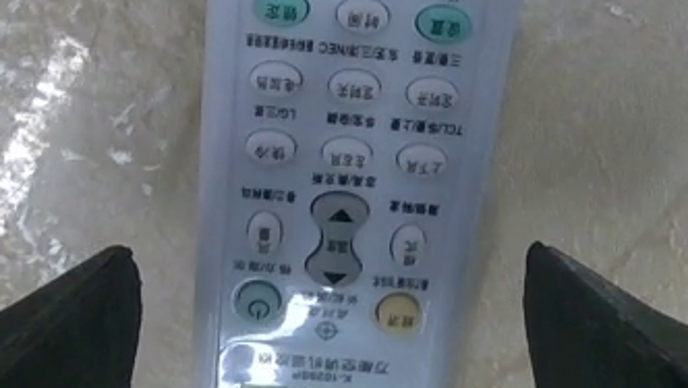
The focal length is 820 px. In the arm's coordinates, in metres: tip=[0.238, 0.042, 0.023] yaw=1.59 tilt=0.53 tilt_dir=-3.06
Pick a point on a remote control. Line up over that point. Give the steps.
Remote control: at (345, 200)
Where the gripper would land: (332, 266)
Gap right in the picture ≈ 0.002 m
Gap up in the picture ≈ 0.016 m
Picture right, in the arm's axes = (cos(yaw), sin(yaw)) = (cos(1.59), sin(1.59)) = (-0.019, 1.000)
Picture up, in the arm's axes = (-sin(yaw), cos(yaw)) = (-1.000, -0.019)
Move = gap right * picture right + gap up * picture up = 0.002 * (-0.019, 1.000) + 0.016 * (-1.000, -0.019) = (-0.016, 0.002) m
Target = tip + move = (0.238, 0.042) + (-0.016, 0.002) = (0.222, 0.044) m
Length of the move = sqrt((-0.016)^2 + 0.002^2) = 0.016 m
Already lined up (within 0.02 m)? 0.016 < 0.02, so yes
